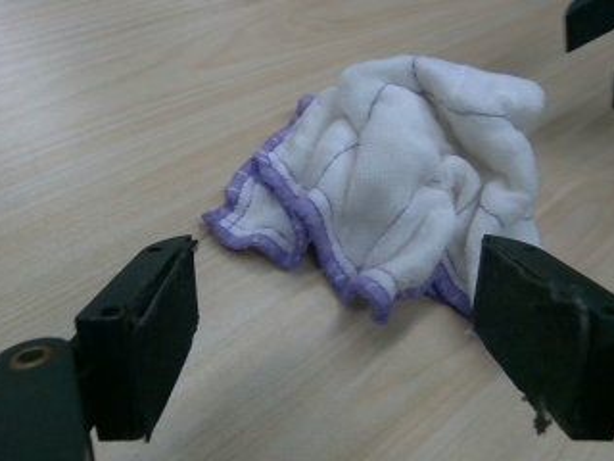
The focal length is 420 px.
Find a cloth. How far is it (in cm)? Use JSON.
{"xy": [394, 175], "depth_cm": 13.7}
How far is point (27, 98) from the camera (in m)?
0.191
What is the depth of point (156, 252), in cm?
8.7
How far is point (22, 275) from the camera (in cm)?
14.1
